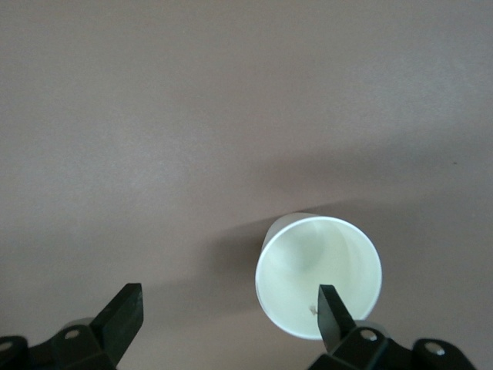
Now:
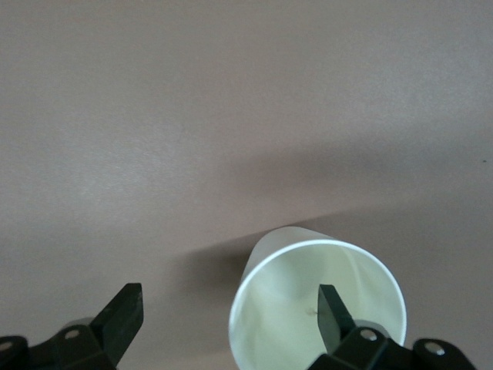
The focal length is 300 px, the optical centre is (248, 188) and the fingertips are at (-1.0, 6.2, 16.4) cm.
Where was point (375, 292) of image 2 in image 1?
[362, 261]
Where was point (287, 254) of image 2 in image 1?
[295, 232]
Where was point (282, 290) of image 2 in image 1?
[291, 264]
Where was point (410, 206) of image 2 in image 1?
[394, 198]
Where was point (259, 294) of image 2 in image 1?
[273, 266]
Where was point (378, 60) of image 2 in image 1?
[371, 81]
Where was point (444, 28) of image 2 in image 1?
[424, 56]
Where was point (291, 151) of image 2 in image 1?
[300, 153]
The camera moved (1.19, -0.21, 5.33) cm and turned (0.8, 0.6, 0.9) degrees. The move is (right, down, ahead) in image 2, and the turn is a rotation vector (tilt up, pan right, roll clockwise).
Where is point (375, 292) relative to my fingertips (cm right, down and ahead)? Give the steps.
Match in image 1: (362, 261)
Lens distortion: small
With the camera's turn undone = (362, 261) rotated by (-0.8, -0.6, -0.9) degrees = (360, 263)
Parallax in y = 263 - 292 = -29 px
Pixels from centre = 263 - 188 = 75 px
Depth = (focal length * move down - pixels from centre * move ahead) / parallax = (300 * (-0.21) - 75 * 5.33) / (-29) = (-63 - 399.75) / (-29) = -462.75 / (-29) = 16.0 cm
Right of the camera = (x - centre x) * depth / focal length = (375 - 248) * 16.0 / 300 = 6.8 cm
Down from the camera = (y - centre y) * depth / focal length = (292 - 188) * 16.0 / 300 = 5.5 cm
Offset = (right, down, depth) - fingertips = (6.8, 5.5, 16.0) - (-1.0, 6.2, 16.4) = (7.8, -0.7, -0.4) cm
Between the fingers? no
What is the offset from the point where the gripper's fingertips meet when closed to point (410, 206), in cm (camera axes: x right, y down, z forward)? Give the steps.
Match in image 1: (394, 198)
Lens distortion: small
With the camera's turn undone = (394, 198) rotated by (-0.8, -0.6, -0.9) degrees = (390, 200)
Parallax in x = 390 - 410 = -20 px
Pixels from centre = 390 - 248 = 142 px
Depth = (focal length * move right - pixels from centre * move ahead) / parallax = (300 * 1.19 - 142 * 5.33) / (-20) = (357 - 756.86) / (-20) = -399.86 / (-20) = 20.0 cm
Right of the camera = (x - centre x) * depth / focal length = (410 - 248) * 20.0 / 300 = 10.8 cm
Down from the camera = (y - centre y) * depth / focal length = (206 - 188) * 20.0 / 300 = 1.2 cm
Offset = (right, down, depth) - fingertips = (10.8, 1.2, 20.0) - (-1.0, 6.2, 16.4) = (11.8, -5.0, 3.6) cm
Between the fingers? no
